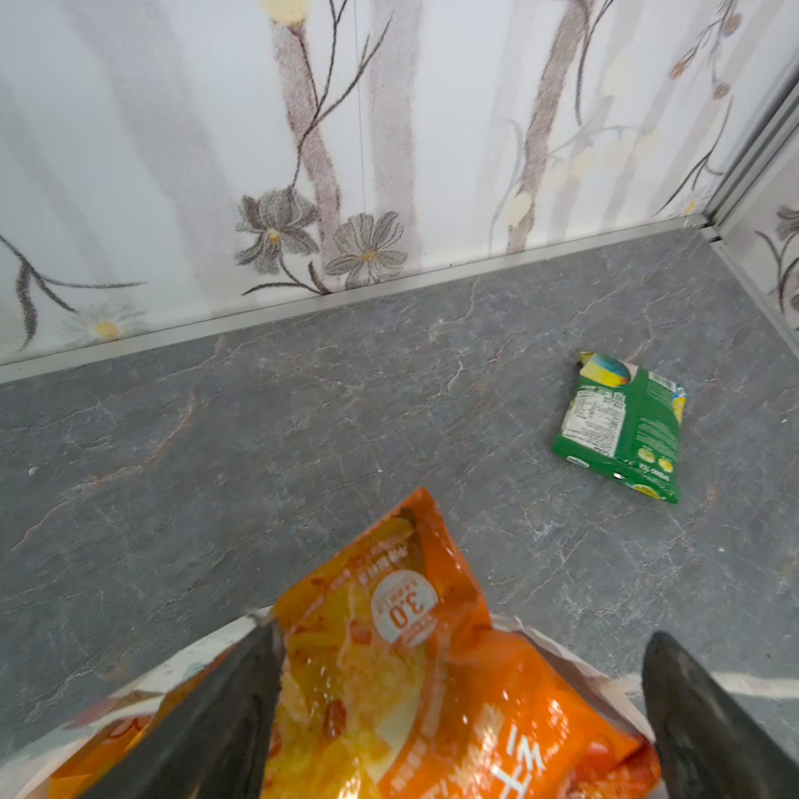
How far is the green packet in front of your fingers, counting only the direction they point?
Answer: 34.4 centimetres
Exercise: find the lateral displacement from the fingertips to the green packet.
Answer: right: 17.1 centimetres
